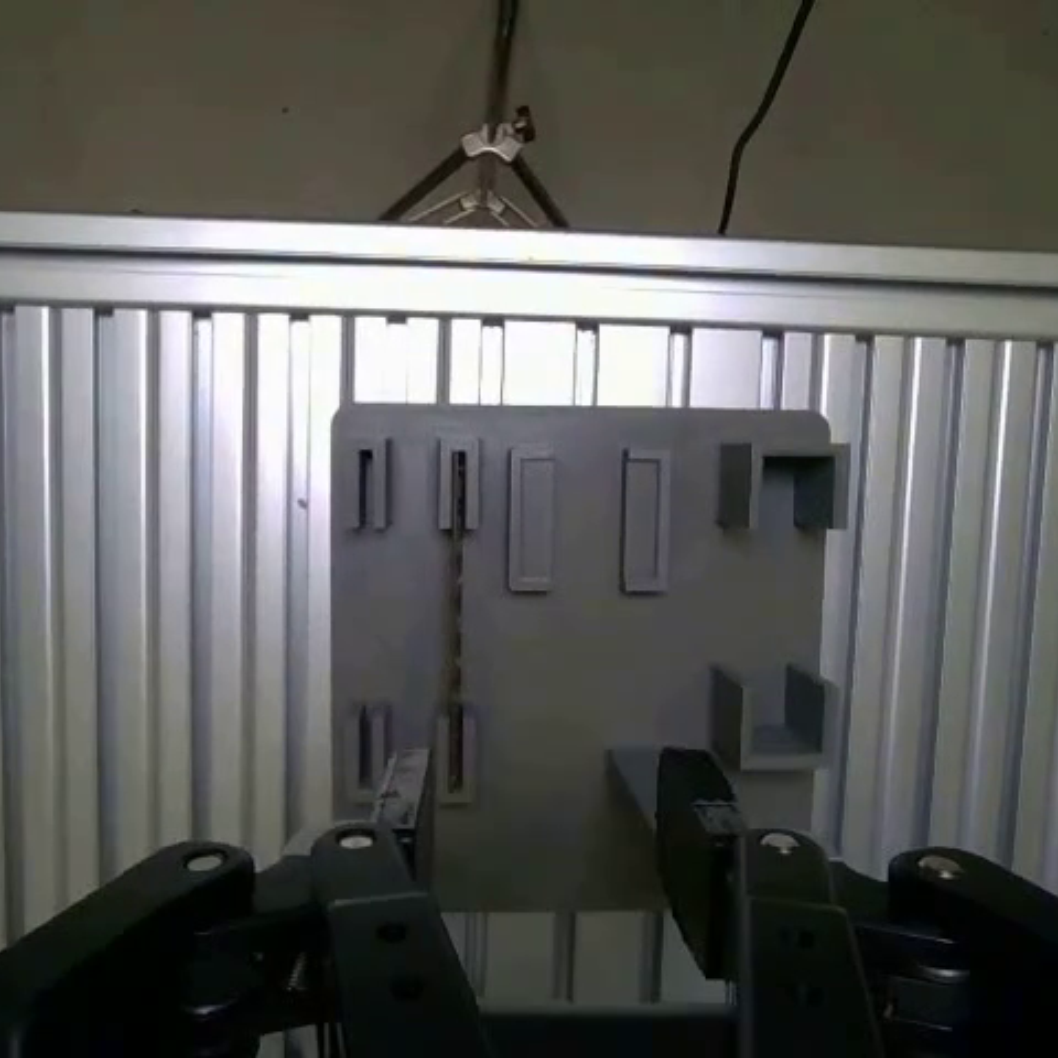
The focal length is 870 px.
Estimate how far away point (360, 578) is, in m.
0.357
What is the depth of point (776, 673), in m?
0.368
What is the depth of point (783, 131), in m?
1.100
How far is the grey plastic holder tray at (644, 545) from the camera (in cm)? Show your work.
Real size ~ 21.4 cm
Edge pixels: (590, 411), (590, 909)
Size in pixels = 909 - 411 = 498 px
Depth = focal length * real size / size in pixels = 870 * 21.4 / 498 = 37.4 cm
